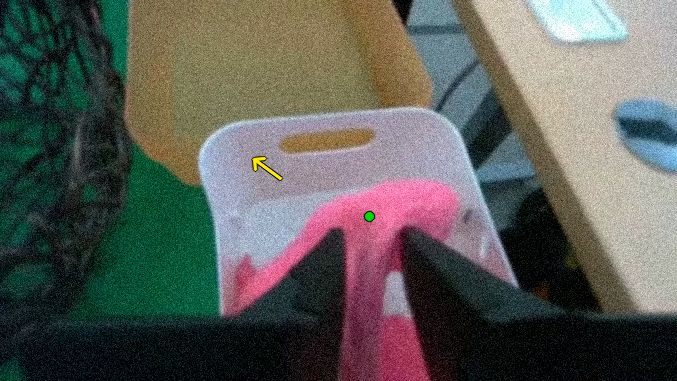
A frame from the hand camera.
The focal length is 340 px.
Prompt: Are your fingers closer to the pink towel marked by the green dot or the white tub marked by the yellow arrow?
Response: The pink towel

